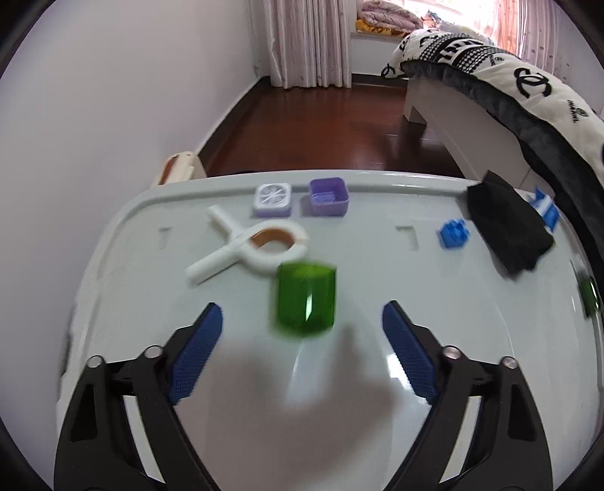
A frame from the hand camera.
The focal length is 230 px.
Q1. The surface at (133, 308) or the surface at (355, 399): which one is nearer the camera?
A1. The surface at (355, 399).

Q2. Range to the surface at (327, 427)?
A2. Approx. 106 mm.

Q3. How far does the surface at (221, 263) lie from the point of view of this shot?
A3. Approx. 161 mm.

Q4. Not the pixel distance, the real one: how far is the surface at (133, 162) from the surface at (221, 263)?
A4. Approx. 536 mm.

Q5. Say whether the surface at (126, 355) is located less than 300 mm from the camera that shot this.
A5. Yes.

